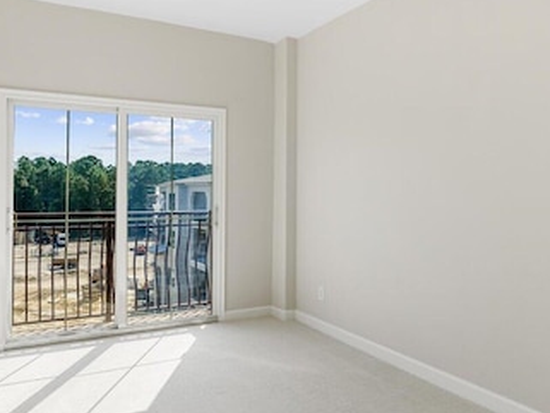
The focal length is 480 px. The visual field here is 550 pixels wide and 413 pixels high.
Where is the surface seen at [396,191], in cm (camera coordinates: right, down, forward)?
(88, -12, 346)

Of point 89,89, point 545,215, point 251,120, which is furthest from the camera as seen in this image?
point 251,120

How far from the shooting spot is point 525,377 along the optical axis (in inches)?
102

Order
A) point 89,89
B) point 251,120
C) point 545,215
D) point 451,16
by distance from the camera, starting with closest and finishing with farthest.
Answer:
point 545,215 → point 451,16 → point 89,89 → point 251,120

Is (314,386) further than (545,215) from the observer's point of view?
Yes

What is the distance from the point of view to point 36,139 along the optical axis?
12.8 feet

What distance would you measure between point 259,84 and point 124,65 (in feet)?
4.26

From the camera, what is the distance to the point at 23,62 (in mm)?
3746

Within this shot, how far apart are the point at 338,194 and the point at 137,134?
6.08ft

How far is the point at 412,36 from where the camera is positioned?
3.30 meters

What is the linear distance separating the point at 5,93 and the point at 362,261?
3.07 metres

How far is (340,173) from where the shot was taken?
4.06 m

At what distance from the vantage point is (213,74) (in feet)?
14.7

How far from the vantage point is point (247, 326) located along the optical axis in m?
4.44

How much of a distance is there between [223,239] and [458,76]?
258 cm

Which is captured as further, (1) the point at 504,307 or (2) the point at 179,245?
(2) the point at 179,245

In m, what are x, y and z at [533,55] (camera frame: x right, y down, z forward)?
(1.39, -0.81, 2.52)

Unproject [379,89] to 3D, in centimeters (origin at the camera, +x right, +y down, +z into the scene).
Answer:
(80, -89, 361)

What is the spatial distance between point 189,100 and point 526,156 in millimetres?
2899

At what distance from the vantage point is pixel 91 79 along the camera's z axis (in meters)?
3.98

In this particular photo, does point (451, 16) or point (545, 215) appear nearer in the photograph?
point (545, 215)

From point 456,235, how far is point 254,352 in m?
1.76

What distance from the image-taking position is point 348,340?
12.9 ft
